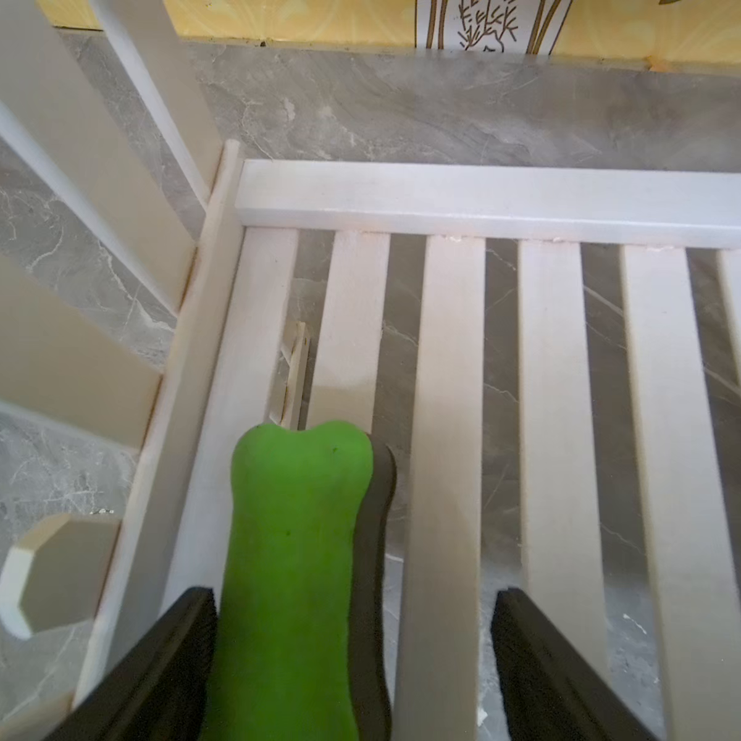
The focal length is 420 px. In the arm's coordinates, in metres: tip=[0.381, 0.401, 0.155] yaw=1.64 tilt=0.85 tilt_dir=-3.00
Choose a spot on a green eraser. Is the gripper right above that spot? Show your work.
Green eraser: pixel (296, 683)
Going straight down, the gripper lands at: (350, 610)
Gap right in the picture: about -0.010 m
Gap up in the picture: about -0.011 m
Picture right, in the arm's axes = (cos(yaw), sin(yaw)) = (cos(1.64), sin(1.64)) = (-0.069, 0.998)
Picture up, in the arm's axes = (-sin(yaw), cos(yaw)) = (-0.998, -0.069)
Move = gap right * picture right + gap up * picture up = -0.010 * (-0.069, 0.998) + (-0.011) * (-0.998, -0.069) = (0.012, -0.009) m
Goal = tip + move = (0.381, 0.401) + (0.012, -0.009) = (0.393, 0.392) m
Distance to move = sqrt(0.012^2 + (-0.009)^2) = 0.015 m
Lined up (within 0.02 m)? 0.015 < 0.02, so yes
